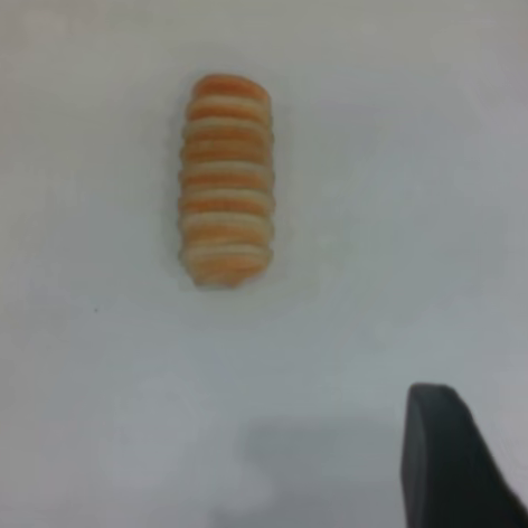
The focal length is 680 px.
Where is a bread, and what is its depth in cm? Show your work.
Location: (226, 178)
Edges: (226, 74), (226, 286)
Span in the image = 286 - 74 = 212 px
True span ≈ 14.3 cm
Distance = focal length × true span / span in the image = 680 × 14.3 / 212 = 45.9 cm
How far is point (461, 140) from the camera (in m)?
0.499
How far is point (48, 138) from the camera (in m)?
0.474
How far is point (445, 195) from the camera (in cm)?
48.7
